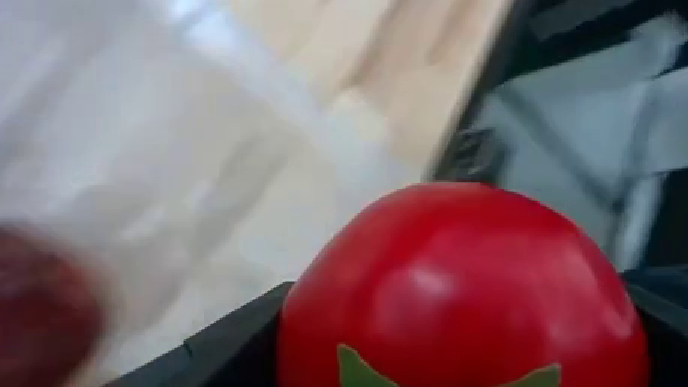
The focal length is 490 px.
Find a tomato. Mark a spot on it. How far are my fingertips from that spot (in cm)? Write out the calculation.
Where the fingertips would meet: pixel (455, 308), depth ≈ 11.0 cm
Tomato: pixel (462, 285), depth ≈ 7.1 cm
Ahead = object depth - fingertip depth = 7.1 - 11.0 = -3.9 cm
Right of the fingertips ≈ -0.3 cm
Down from the fingertips ≈ -1.0 cm
Straight-line distance = √(ahead² + right² + down²) = √((-3.9)² + (-0.3)² + (-1.0)²) = 4.0 cm
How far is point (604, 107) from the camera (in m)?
2.207
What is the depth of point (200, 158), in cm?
28.0
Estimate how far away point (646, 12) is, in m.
0.670
